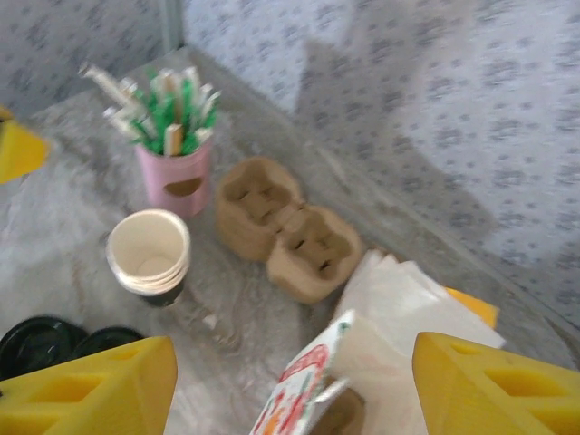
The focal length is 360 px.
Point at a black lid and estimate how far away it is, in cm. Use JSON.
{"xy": [41, 342], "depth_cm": 41.7}
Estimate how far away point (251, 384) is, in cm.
49.2
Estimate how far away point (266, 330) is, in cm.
53.5
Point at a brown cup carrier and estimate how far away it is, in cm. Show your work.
Position in the image: (311, 251)
Edges: (222, 178), (342, 282)
Size in the image = sqrt((342 - 222)^2 + (282 - 178)^2) = 159 px
Physical size ≈ 21.3 cm
Depth = focal length * physical size / size in the image = 360 * 21.3 / 159 = 48.2 cm
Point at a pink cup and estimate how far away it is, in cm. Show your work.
Position in the image: (176, 180)
Edges: (145, 183), (208, 176)
Size in the image = sqrt((208 - 145)^2 + (183 - 176)^2) = 63 px
Physical size ≈ 9.6 cm
Depth = focal length * physical size / size in the image = 360 * 9.6 / 63 = 54.9 cm
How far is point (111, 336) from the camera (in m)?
0.382
